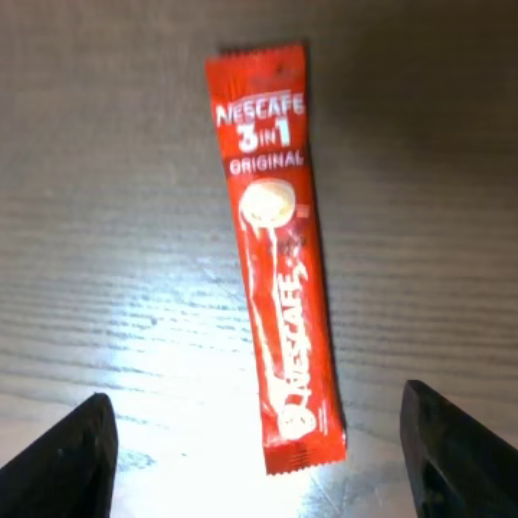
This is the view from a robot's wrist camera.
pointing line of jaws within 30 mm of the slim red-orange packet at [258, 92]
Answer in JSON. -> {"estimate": false}
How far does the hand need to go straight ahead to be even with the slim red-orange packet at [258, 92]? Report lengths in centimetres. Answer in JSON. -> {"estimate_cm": 9.1}
